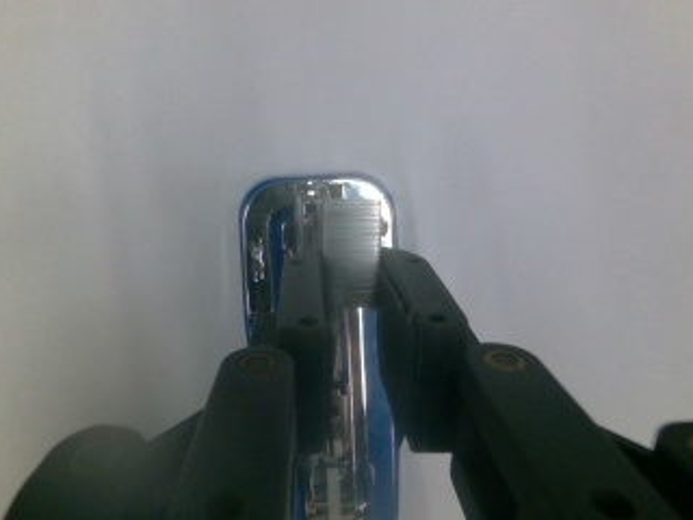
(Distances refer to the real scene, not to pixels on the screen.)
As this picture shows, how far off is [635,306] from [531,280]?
4.2cm

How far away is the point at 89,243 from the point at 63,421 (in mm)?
69

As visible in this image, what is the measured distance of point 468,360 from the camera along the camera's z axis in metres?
0.07

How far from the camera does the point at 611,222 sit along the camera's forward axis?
190 millimetres

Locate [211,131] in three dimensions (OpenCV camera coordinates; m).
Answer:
(-0.052, -0.049, 0.177)

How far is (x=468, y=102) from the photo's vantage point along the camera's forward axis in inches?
7.29

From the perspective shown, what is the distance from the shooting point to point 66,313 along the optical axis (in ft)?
0.56

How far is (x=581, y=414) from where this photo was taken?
6.2cm

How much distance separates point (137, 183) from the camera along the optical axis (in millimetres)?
174

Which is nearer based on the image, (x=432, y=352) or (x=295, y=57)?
(x=432, y=352)

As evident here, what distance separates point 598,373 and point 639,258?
0.155ft

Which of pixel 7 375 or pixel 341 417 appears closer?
pixel 341 417

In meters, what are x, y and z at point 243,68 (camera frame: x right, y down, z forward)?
(-0.040, -0.074, 0.178)

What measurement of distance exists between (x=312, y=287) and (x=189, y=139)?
0.374 feet

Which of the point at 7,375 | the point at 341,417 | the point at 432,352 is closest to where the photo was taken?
the point at 432,352

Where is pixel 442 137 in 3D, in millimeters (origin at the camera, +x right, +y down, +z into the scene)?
(37, -47, 184)

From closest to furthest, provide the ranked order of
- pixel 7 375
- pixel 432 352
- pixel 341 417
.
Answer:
pixel 432 352, pixel 341 417, pixel 7 375

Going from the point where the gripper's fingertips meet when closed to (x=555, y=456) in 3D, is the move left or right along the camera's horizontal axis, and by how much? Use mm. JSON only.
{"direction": "right", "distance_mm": 24}

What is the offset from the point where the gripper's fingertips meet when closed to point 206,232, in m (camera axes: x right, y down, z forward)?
(-0.053, -0.017, 0.064)

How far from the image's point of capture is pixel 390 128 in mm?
183

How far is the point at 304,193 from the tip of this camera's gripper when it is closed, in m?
0.05

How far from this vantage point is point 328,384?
0.08 meters

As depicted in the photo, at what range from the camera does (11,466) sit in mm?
170

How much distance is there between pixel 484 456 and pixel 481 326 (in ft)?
0.41

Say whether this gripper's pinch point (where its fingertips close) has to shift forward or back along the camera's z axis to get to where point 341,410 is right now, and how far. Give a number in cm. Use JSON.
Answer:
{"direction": "forward", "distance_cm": 3.3}

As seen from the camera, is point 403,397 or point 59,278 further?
point 59,278

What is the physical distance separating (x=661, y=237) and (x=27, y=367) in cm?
25.0
